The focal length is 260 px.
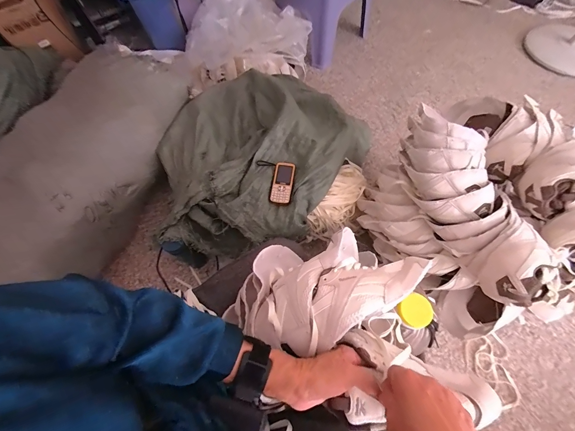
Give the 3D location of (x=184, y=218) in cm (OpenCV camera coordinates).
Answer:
(-28.9, 0.9, 72.5)

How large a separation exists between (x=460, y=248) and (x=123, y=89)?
111.4cm

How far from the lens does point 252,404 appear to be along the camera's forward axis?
29.5 cm

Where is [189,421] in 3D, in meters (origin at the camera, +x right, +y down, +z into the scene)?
(-0.111, 0.233, 0.292)

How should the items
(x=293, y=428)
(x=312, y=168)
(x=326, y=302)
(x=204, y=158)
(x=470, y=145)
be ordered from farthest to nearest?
(x=204, y=158), (x=312, y=168), (x=470, y=145), (x=293, y=428), (x=326, y=302)

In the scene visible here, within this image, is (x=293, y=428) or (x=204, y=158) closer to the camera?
(x=293, y=428)

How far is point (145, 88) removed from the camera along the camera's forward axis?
89.0 cm

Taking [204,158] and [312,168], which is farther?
[204,158]

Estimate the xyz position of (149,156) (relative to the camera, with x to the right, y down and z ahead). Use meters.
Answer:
(-0.458, -0.198, 0.859)

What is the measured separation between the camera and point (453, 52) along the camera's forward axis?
4.405ft

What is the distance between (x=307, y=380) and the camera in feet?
0.974

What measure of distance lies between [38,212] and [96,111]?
481 millimetres

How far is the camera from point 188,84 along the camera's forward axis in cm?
91.6

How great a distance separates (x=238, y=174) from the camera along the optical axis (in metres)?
0.727

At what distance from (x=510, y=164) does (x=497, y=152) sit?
0.118 feet

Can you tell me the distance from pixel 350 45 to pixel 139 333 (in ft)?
4.757

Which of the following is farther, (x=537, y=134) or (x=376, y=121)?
(x=376, y=121)

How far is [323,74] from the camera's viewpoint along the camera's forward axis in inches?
47.50

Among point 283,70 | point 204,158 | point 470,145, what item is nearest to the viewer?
point 470,145

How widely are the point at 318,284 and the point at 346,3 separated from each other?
1.291m

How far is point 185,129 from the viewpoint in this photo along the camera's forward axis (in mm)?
864

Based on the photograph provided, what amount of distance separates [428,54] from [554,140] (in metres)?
1.041

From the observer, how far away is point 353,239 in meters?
0.480
